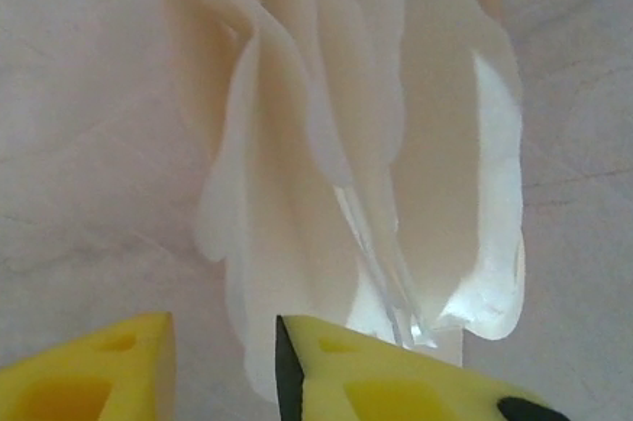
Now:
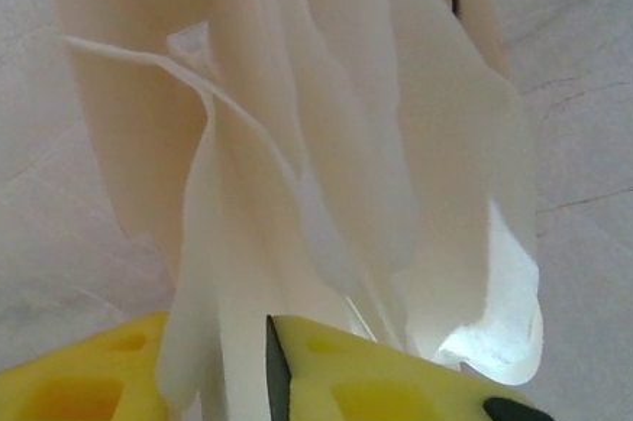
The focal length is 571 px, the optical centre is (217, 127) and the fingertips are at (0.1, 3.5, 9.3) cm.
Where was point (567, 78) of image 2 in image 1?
[596, 58]
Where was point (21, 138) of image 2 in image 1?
[91, 96]
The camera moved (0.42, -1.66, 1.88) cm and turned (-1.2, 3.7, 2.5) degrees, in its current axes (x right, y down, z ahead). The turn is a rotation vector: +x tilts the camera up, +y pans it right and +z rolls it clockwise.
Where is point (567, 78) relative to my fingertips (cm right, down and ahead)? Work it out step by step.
Match in image 1: (596, 58)
Lens distortion: small
With the camera's turn undone = (596, 58) rotated by (1.2, -3.7, -2.5) degrees = (543, 34)
Shift in y = 34 - 78 = -44 px
Pixels from centre = 34 - 127 = -93 px
Depth = (focal length * move down - pixels from centre * move ahead) / shift = (571 * (-1.66) - (-93) * 1.88) / (-44) = (-947.86 - (-174.84)) / (-44) = -773.02 / (-44) = 17.6 cm
Right of the camera = (x - centre x) * depth / focal length = (567 - 217) * 17.6 / 571 = 10.8 cm
Down from the camera = (y - centre y) * depth / focal length = (78 - 127) * 17.6 / 571 = -1.5 cm
From the fingertips = (right, down, depth) - fingertips = (10.8, -1.5, 17.6) - (0.1, 3.5, 9.3) = (10.7, -5.0, 8.3) cm
Between the fingers? no
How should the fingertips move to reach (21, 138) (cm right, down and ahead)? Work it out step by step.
Match in image 1: (91, 96)
Lens distortion: small
With the camera's turn undone = (91, 96) rotated by (1.2, -3.7, -2.5) degrees = (50, 90)
Shift in y = 90 - 138 = -48 px
Pixels from centre = 90 - 127 = -37 px
Depth = (focal length * move down - pixels from centre * move ahead) / shift = (571 * (-1.66) - (-37) * 1.88) / (-48) = (-947.86 - (-69.56)) / (-48) = -878.3 / (-48) = 18.3 cm
Right of the camera = (x - centre x) * depth / focal length = (21 - 217) * 18.3 / 571 = -6.3 cm
Down from the camera = (y - centre y) * depth / focal length = (138 - 127) * 18.3 / 571 = 0.4 cm
From the fingertips = (right, down, depth) - fingertips = (-6.3, 0.4, 18.3) - (0.1, 3.5, 9.3) = (-6.4, -3.1, 9.0) cm
Between the fingers? no
